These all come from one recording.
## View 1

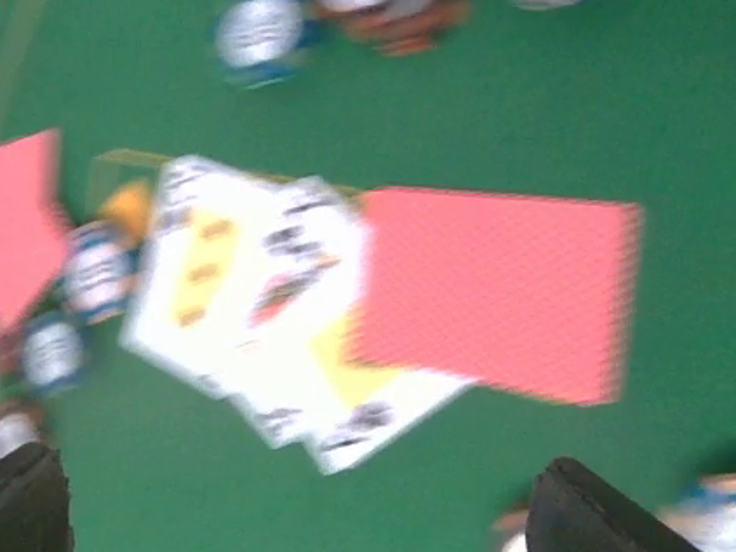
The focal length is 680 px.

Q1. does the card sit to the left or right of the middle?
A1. Left.

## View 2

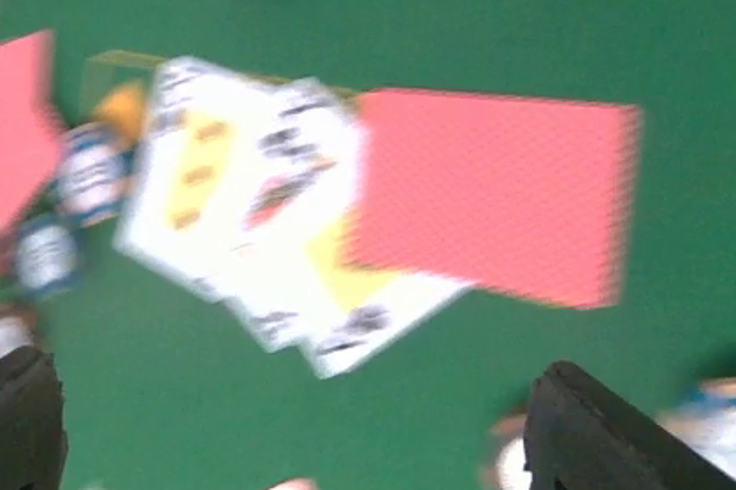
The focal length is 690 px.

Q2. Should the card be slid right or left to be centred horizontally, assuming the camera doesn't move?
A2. Right.

